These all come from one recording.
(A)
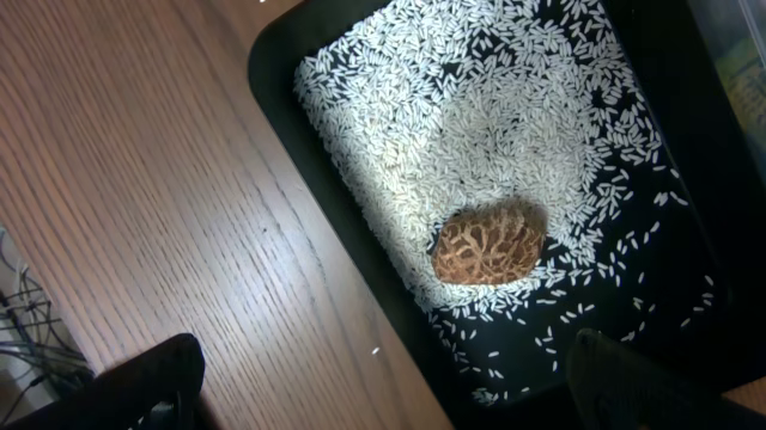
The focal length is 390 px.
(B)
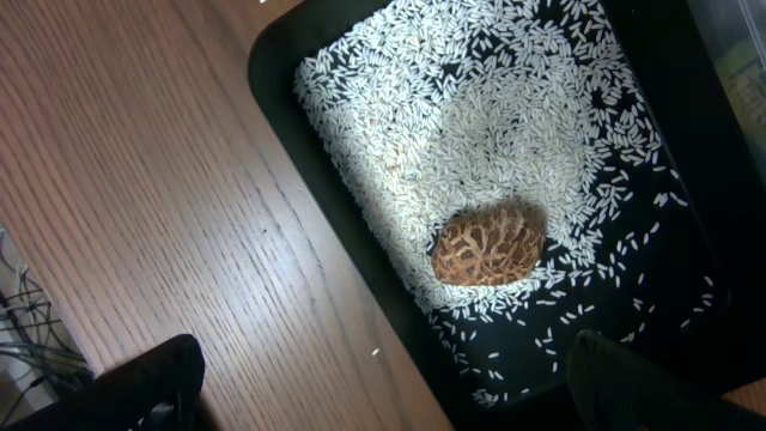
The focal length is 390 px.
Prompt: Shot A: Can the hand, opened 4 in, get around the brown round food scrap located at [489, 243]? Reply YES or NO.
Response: YES

